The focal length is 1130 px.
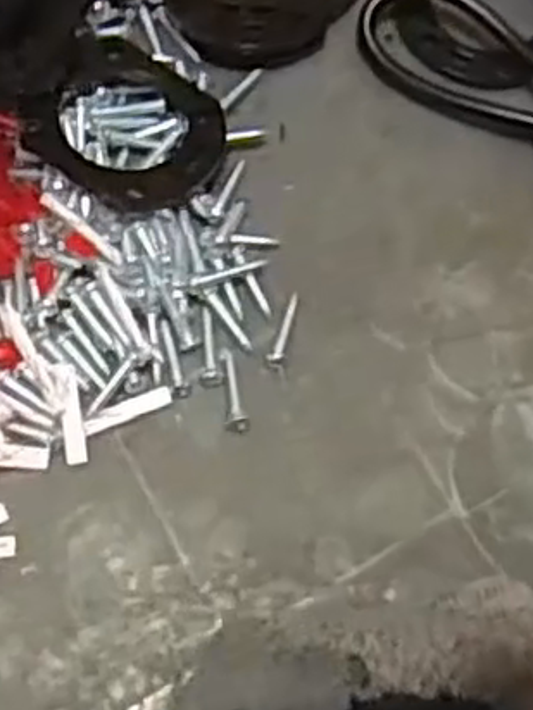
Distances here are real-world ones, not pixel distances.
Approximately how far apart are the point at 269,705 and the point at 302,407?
127 millimetres

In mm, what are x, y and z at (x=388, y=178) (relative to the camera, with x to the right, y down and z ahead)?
(36, -53, 333)

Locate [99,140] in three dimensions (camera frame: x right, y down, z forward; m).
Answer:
(-0.049, -0.063, 0.327)

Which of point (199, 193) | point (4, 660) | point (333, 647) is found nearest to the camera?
point (333, 647)

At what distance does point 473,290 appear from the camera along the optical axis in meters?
0.322

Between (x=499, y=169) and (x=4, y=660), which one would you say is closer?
(x=4, y=660)

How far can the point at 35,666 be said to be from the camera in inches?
11.35

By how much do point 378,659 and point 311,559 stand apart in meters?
0.107

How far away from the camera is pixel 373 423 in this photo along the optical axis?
311 millimetres

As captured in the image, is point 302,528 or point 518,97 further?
point 518,97

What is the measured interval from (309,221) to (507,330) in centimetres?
6.4

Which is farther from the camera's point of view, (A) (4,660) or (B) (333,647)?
(A) (4,660)

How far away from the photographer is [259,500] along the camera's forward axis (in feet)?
0.995

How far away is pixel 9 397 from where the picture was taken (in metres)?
0.301

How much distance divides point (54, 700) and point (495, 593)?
4.98 inches

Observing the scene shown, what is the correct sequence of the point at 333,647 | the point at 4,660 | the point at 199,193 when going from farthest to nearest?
the point at 199,193 > the point at 4,660 > the point at 333,647

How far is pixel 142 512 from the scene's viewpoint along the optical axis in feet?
0.988

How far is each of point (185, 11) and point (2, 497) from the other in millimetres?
153

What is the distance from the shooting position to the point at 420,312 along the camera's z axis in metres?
0.320

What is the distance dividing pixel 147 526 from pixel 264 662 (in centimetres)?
11.0

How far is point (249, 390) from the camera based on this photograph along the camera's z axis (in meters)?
0.311

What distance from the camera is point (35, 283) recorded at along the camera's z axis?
0.312m

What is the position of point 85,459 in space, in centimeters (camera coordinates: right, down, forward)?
(-4.8, 2.7, 30.3)
